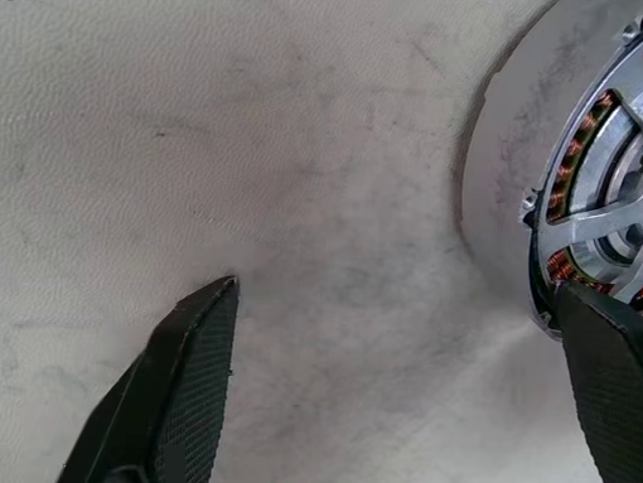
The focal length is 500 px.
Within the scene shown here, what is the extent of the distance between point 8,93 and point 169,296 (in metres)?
0.046

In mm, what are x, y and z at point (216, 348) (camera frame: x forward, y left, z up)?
(86, 18, -18)

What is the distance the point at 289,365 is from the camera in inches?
4.82

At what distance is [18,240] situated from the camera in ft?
0.285

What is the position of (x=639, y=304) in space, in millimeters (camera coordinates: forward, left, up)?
(117, -78, -15)

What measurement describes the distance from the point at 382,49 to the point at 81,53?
0.052 m

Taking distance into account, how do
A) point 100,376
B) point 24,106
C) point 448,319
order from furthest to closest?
point 448,319
point 100,376
point 24,106

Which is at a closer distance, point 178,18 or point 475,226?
point 178,18

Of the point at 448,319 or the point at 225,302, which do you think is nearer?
the point at 225,302

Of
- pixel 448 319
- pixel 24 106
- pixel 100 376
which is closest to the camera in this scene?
pixel 24 106

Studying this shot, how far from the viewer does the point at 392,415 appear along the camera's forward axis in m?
0.146

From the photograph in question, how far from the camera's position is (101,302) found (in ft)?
0.321

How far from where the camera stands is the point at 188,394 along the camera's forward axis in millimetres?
75

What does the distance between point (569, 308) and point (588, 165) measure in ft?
0.094

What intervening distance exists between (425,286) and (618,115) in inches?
2.30

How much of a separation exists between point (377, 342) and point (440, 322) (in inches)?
0.74

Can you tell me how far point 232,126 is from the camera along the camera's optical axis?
0.296 feet

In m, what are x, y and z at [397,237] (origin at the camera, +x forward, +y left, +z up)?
(0.115, -0.018, 0.001)

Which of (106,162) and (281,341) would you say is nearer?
(106,162)

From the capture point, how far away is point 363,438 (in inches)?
5.75

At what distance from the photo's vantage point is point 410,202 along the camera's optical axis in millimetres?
111

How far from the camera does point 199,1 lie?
0.079 meters

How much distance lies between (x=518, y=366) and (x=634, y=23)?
109mm
